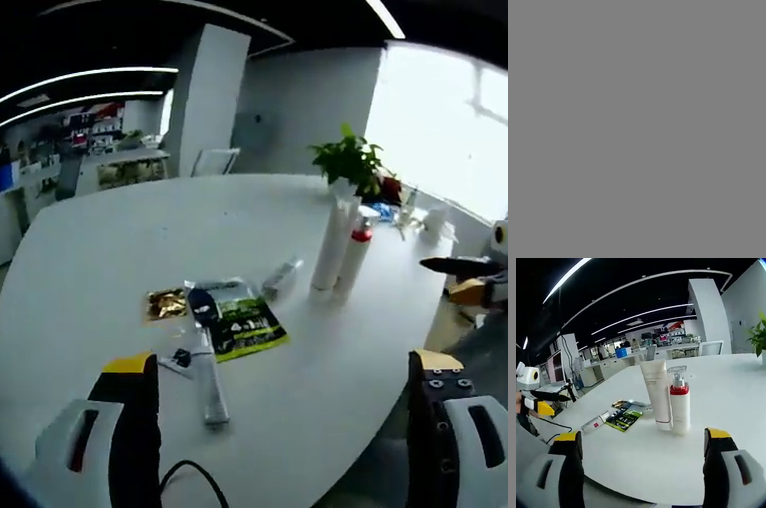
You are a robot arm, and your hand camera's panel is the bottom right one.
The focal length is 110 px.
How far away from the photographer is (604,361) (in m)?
3.05

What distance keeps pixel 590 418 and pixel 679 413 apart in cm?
36.6

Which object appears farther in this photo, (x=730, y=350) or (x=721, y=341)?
(x=730, y=350)

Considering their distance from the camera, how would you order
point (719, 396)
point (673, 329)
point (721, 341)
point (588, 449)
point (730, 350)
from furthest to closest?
point (673, 329) → point (730, 350) → point (721, 341) → point (719, 396) → point (588, 449)

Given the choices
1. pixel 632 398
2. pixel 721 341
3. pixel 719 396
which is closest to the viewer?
pixel 719 396

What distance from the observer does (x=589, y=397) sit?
663 mm

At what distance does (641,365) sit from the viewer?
0.778 ft

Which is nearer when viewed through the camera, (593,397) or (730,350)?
(593,397)

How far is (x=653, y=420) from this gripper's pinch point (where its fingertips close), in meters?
0.21

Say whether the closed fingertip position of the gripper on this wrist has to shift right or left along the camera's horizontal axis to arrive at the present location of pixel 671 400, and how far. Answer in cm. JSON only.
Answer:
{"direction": "right", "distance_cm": 5.0}

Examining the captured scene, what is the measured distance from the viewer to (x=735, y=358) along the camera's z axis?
2.254ft

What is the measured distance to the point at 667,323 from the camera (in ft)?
17.04

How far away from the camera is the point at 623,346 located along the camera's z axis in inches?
210.49

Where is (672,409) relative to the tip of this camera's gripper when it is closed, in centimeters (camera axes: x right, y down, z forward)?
(5.4, 0.1, 9.5)

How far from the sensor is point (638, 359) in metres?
3.19

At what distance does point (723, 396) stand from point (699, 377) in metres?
0.23

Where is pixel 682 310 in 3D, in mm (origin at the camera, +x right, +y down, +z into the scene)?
(2165, -3834, 4548)

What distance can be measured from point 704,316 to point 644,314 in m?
3.17

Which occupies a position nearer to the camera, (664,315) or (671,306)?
(671,306)

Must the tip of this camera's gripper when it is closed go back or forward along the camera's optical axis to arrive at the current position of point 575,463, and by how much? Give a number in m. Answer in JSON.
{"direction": "back", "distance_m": 0.076}

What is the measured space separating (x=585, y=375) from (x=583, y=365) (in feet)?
1.13

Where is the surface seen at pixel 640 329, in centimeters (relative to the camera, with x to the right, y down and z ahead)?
(-2.2, -286.7, 546.4)

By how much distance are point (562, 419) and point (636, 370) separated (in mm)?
772

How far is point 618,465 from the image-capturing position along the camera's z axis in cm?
19.3

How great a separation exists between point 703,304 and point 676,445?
2.83 metres

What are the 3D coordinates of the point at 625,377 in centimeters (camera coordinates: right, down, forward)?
(-13.2, -5.0, 90.2)

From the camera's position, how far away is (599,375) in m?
3.90
